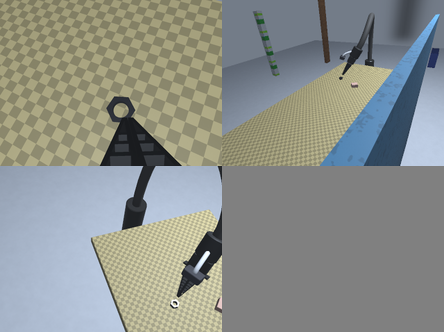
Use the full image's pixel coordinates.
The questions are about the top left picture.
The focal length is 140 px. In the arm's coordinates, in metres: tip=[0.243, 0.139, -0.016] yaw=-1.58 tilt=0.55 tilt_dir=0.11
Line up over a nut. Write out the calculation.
Nut: at (116, 101)
Going straight down, the gripper lands at: (127, 125)
Offset right in the picture ~ -0.009 m
Offset up in the picture ~ 0.024 m
Picture right, in the arm's axes = (cos(yaw), sin(yaw)) = (cos(-1.58), sin(-1.58)) = (-0.009, -1.000)
Picture up, in the arm's axes = (-sin(yaw), cos(yaw)) = (1.000, -0.009)
Move = offset right * picture right + offset up * picture up = -0.009 * (-0.009, -1.000) + 0.024 * (1.000, -0.009) = (0.024, 0.009) m
Goal = tip + move = (0.243, 0.139) + (0.024, 0.009) = (0.267, 0.148) m
Distance to move = sqrt(0.024**2 + 0.009**2) = 0.026 m
Lined up before moving (within 0.02 m)? 0.026 >= 0.02, so no
